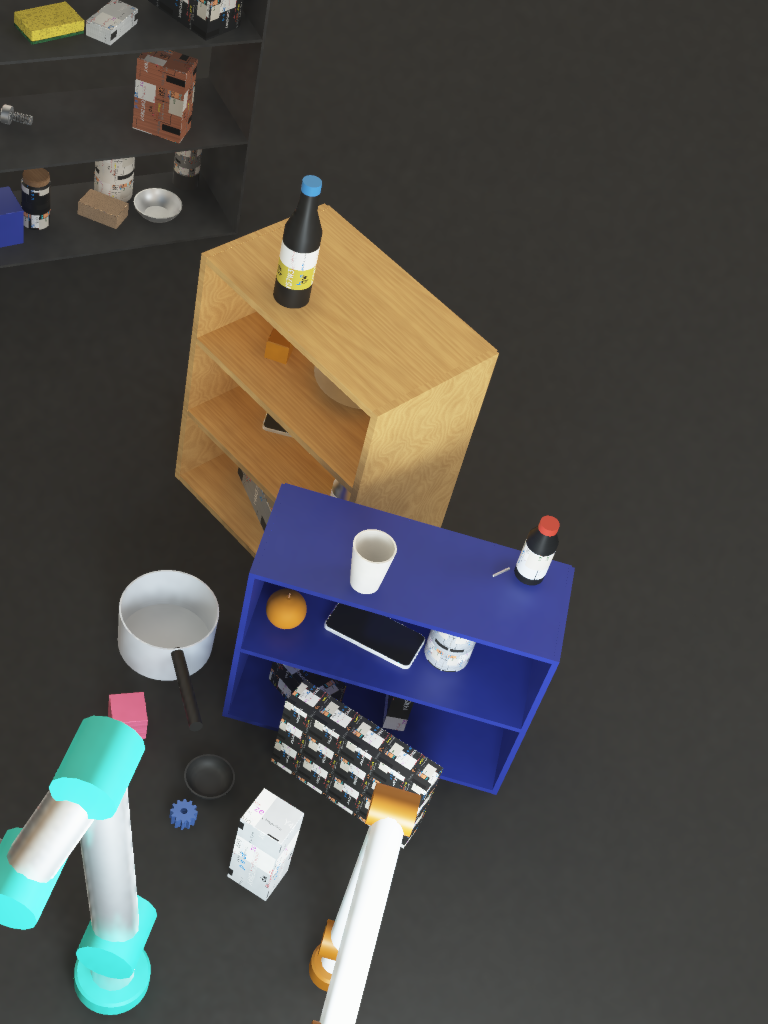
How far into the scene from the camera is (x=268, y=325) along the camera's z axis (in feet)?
8.59

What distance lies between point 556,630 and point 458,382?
43.3 cm

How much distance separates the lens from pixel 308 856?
2370 millimetres

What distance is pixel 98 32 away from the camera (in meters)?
2.86

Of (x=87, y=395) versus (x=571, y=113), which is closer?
(x=87, y=395)

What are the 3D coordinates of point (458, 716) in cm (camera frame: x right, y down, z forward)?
(13.1, 35.9, 259.0)

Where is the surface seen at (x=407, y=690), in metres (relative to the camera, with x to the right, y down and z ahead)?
(0.038, 0.287, 2.370)

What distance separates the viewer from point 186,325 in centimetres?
312.6

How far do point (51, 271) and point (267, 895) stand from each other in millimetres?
1504

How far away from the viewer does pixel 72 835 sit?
1.76 m

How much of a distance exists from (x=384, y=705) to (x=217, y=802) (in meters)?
0.35

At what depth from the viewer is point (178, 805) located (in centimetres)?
236.0

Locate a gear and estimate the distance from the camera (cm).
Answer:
(183, 814), 235.1 cm

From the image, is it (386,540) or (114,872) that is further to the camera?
(386,540)

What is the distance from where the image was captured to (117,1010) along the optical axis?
213.3 cm

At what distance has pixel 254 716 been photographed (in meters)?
2.51

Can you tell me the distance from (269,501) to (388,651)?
18.23 inches

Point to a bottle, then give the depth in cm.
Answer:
(300, 248), 229.6 cm

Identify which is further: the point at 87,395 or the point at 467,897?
the point at 87,395
